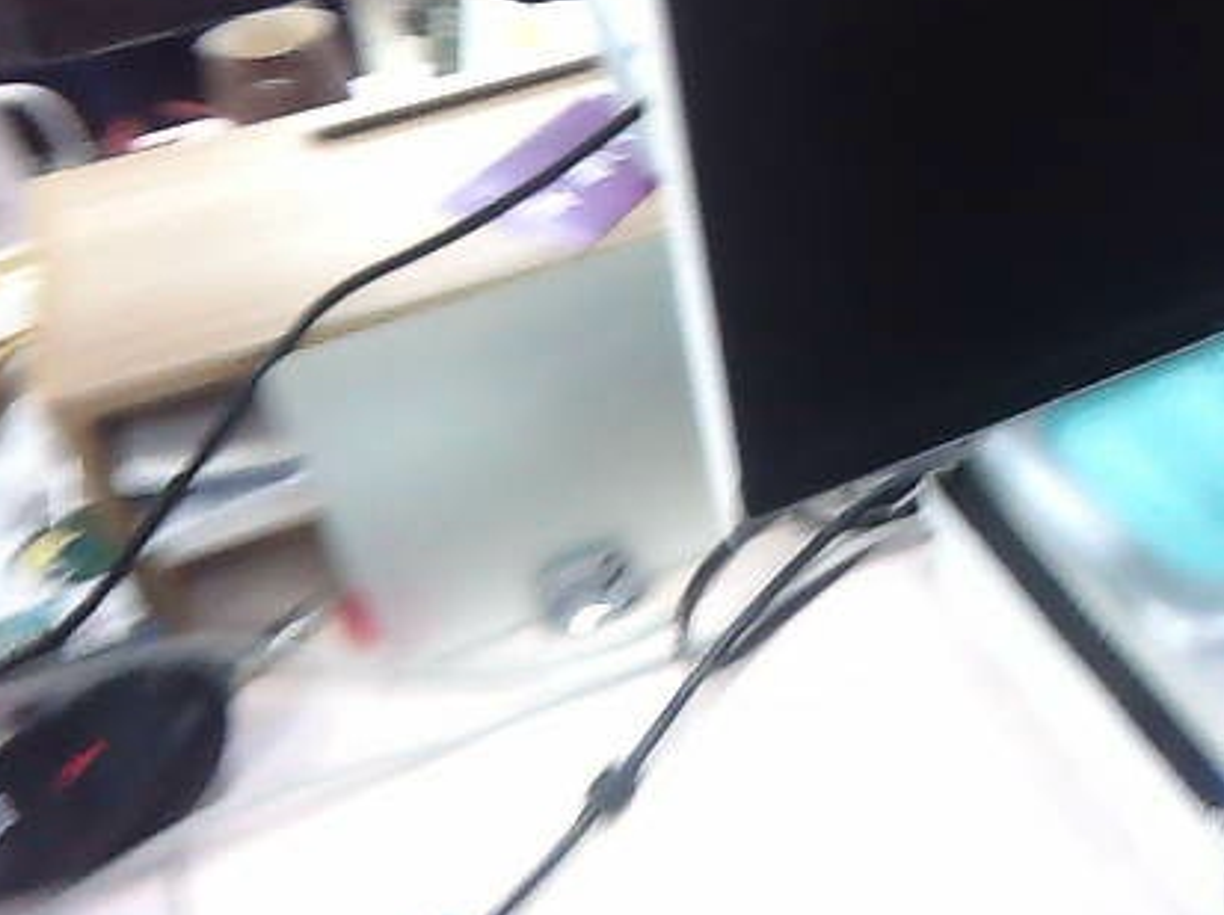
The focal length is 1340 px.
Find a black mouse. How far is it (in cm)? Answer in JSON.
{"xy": [111, 759], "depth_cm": 50.9}
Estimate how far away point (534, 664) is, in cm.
57.0
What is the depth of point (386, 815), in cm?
52.1
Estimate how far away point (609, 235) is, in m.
0.508
